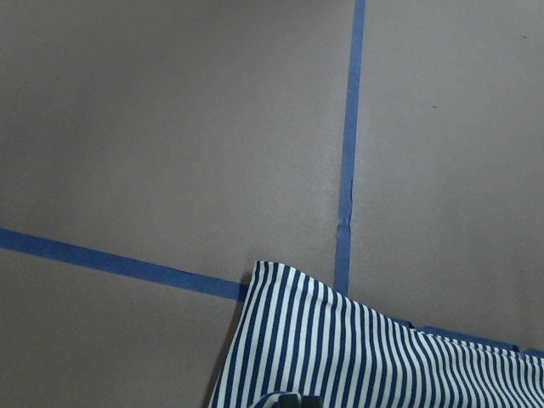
As for the spot at (43, 240) and the spot at (376, 264), the farther away is the spot at (376, 264).
The depth of the spot at (28, 181) is 0.22 m.
The distance from the spot at (376, 264) to the spot at (45, 257) is 0.19 m.
In this photo, of the spot at (45, 257) and the spot at (75, 72), the one closer to the camera is the spot at (45, 257).
The spot at (376, 380) lies at roughly 0.23 m from the camera.
